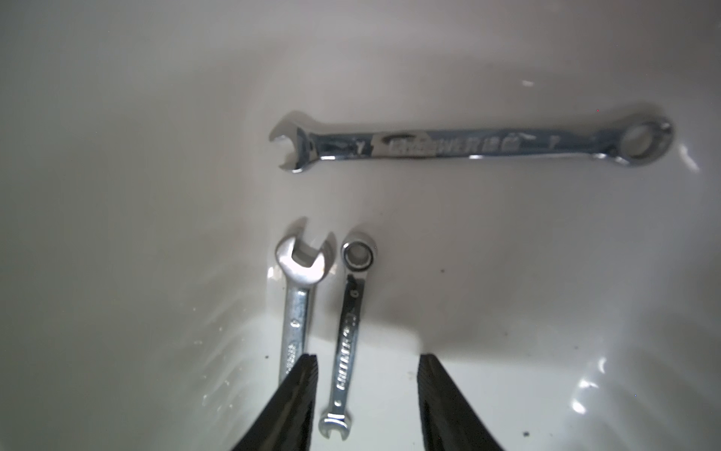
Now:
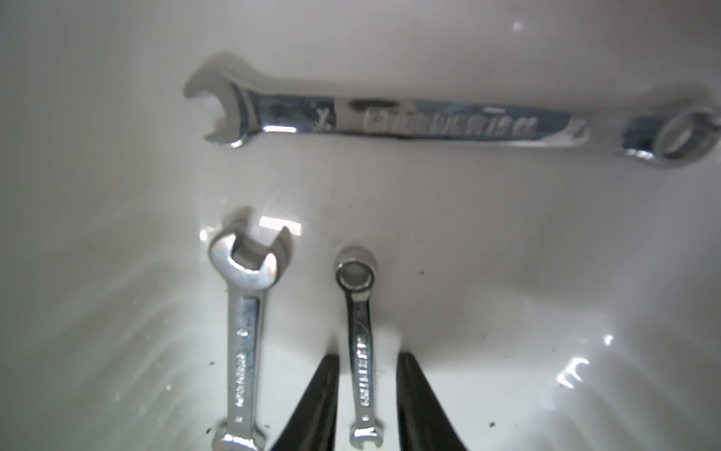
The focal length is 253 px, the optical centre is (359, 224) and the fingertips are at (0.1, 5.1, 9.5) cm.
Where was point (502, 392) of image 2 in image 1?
[533, 391]
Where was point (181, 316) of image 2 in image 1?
[247, 309]
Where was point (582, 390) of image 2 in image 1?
[612, 390]
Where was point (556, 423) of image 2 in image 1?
[591, 428]
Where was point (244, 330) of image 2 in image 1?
[296, 321]
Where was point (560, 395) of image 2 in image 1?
[590, 396]
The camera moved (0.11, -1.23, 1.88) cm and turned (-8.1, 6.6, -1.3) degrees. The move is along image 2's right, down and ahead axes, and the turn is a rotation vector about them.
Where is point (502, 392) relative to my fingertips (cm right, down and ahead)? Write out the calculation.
In image 1: (533, 391)
Lens distortion: small
Without the rotation = (533, 391) rotated by (8.1, -6.6, 1.3) degrees = (479, 338)
Shift in y = 338 - 392 = -54 px
Pixels from centre = 338 - 224 = 114 px
Depth = (focal length * move down - pixels from centre * move ahead) / shift = (253 * (-1.23) - 114 * 1.88) / (-54) = (-311.19 - 214.32) / (-54) = -525.51 / (-54) = 9.7 cm
Right of the camera: about 5.5 cm
Down from the camera: about 6.0 cm
From the fingertips = (right, down, depth) - fingertips = (5.5, 6.0, 9.7) - (0.1, 5.1, 9.5) = (5.4, 0.9, 0.2) cm
Between the fingers? no
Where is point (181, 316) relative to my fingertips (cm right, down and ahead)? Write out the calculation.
In image 1: (247, 309)
Lens distortion: small
Without the rotation = (247, 309) rotated by (8.1, -6.6, 1.3) degrees = (214, 272)
Shift in y = 272 - 316 = -44 px
Pixels from centre = 272 - 224 = 48 px
Depth = (focal length * move down - pixels from centre * move ahead) / shift = (253 * (-1.23) - 48 * 1.88) / (-44) = (-311.19 - 90.24) / (-44) = -401.43 / (-44) = 9.1 cm
Right of the camera: about -6.5 cm
Down from the camera: about 3.1 cm
From the fingertips = (right, down, depth) - fingertips = (-6.5, 3.1, 9.1) - (0.1, 5.1, 9.5) = (-6.6, -2.0, -0.4) cm
Between the fingers? no
